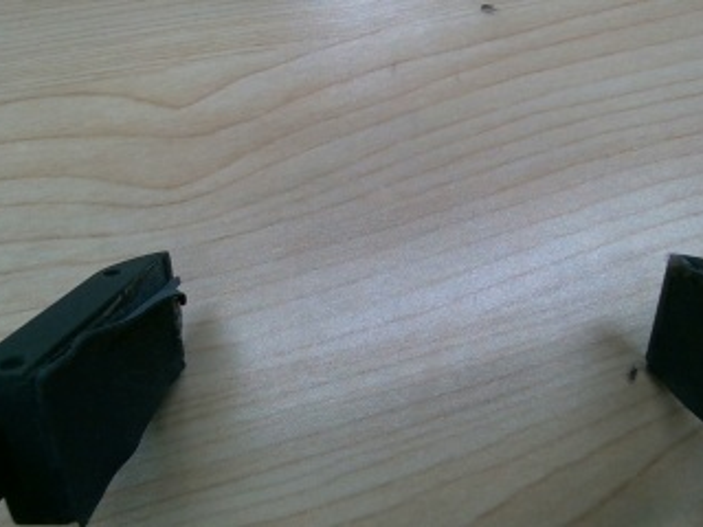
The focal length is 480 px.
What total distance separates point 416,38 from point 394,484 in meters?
0.119

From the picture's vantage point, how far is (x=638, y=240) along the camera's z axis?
111 millimetres

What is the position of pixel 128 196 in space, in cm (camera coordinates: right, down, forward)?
(-5.6, -1.7, 12.2)

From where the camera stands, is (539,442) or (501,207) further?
(501,207)

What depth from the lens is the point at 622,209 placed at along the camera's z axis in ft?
0.376

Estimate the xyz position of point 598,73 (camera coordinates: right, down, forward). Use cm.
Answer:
(7.0, -5.4, 13.2)

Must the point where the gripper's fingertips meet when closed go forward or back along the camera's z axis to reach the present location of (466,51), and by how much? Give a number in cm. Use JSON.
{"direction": "forward", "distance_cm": 2.3}

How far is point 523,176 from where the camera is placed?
12.0cm

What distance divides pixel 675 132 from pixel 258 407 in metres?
0.126

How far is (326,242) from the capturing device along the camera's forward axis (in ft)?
0.376

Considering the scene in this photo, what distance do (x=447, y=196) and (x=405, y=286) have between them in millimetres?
26

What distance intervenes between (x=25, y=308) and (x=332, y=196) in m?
0.076

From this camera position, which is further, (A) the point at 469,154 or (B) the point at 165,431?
(A) the point at 469,154

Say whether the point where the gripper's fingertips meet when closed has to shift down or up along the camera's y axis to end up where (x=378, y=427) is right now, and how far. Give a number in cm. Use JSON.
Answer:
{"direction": "down", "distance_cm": 2.6}

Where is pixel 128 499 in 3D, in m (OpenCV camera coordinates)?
(-0.044, 0.046, 0.094)

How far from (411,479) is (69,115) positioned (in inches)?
5.09

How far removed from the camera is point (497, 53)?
0.136 metres

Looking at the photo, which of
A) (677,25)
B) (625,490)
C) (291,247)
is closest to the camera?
(625,490)

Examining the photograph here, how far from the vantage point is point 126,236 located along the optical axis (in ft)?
0.386

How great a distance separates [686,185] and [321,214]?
0.301 feet

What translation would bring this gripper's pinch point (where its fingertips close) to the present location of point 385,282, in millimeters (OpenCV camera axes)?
(-5, -3, -3)

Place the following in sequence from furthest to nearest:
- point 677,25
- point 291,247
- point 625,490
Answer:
1. point 677,25
2. point 291,247
3. point 625,490

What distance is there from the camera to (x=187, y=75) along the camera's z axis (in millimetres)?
137

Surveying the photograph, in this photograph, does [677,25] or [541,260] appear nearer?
[541,260]

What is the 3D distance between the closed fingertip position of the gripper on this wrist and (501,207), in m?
0.032

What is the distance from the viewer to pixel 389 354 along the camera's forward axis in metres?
0.103

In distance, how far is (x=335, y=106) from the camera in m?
0.131
